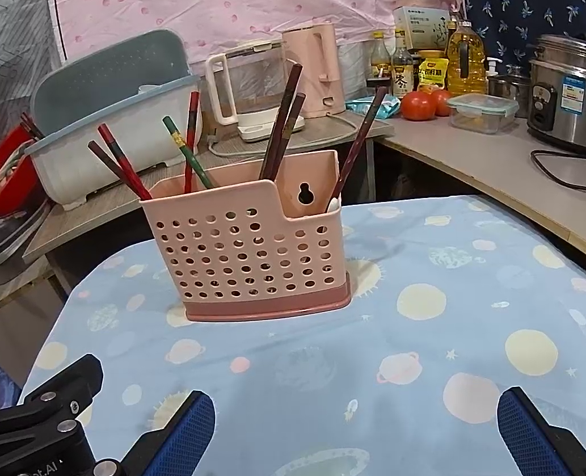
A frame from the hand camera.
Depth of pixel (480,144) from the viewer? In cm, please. 62.8 centimeters
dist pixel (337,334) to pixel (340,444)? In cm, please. 11.3 centimeters
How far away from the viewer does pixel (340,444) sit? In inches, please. 8.6 inches
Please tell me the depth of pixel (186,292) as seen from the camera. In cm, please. 36.1 centimeters
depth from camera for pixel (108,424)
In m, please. 0.266 meters
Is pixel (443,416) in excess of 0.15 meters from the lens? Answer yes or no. yes
